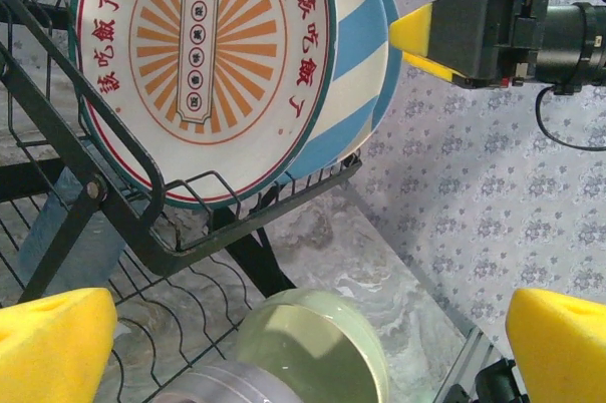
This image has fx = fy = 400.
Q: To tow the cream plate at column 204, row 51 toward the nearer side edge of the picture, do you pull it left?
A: Yes
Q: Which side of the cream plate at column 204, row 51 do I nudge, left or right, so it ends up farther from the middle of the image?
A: Right
